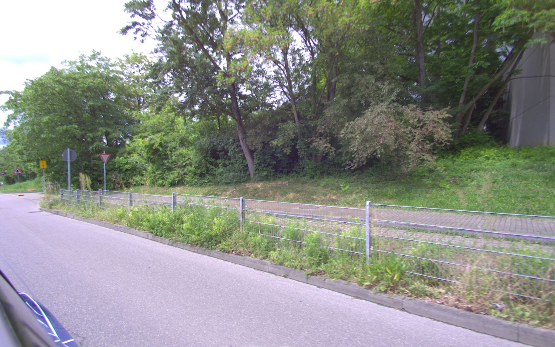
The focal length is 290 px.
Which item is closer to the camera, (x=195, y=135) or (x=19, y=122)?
(x=195, y=135)

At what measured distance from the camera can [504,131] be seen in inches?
940

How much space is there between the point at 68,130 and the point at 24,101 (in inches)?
163

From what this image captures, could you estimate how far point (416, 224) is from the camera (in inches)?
271

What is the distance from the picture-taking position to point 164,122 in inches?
887

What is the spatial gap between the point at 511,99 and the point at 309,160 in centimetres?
1808

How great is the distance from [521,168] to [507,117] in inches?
653

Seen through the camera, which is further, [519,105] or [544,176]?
[519,105]

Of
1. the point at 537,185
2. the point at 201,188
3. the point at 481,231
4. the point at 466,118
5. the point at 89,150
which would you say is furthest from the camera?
the point at 89,150

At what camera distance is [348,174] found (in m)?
14.5

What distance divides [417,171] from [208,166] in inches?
474

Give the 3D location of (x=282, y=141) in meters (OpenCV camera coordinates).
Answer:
(0.45, -1.48, 14.11)

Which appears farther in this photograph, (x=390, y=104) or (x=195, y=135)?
(x=195, y=135)

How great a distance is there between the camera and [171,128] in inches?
876

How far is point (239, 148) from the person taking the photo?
57.0ft

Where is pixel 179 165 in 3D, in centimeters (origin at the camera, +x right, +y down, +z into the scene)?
(-651, -46, 2010)

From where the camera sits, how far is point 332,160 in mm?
15146

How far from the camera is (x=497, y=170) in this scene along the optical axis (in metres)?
10.5

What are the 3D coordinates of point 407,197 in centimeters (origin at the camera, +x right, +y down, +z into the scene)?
(475, 84, 1018)

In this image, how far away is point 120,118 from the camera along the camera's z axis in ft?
91.0

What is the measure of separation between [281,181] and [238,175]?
2.92 meters

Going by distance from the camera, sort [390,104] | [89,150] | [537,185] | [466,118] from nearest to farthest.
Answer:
[537,185], [390,104], [466,118], [89,150]

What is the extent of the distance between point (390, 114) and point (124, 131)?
2392cm
